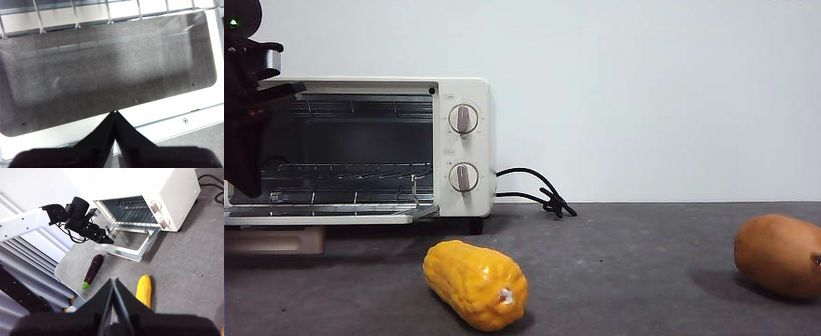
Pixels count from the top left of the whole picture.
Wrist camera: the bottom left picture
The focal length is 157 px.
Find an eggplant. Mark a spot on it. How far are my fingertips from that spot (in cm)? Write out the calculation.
Where the fingertips would meet: pixel (114, 282), depth ≈ 13.4 cm
Eggplant: pixel (92, 270), depth ≈ 68.2 cm
Forward = object depth - fingertip depth = 68.2 - 13.4 = 54.8 cm
Right of the fingertips ≈ -9.7 cm
Down from the fingertips ≈ 5.7 cm
Distance = √(forward² + right² + down²) = √(54.8² + (-9.7)² + 5.7²) = 55.9 cm
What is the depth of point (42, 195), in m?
1.348
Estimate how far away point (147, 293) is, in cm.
47.5
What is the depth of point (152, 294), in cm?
49.6
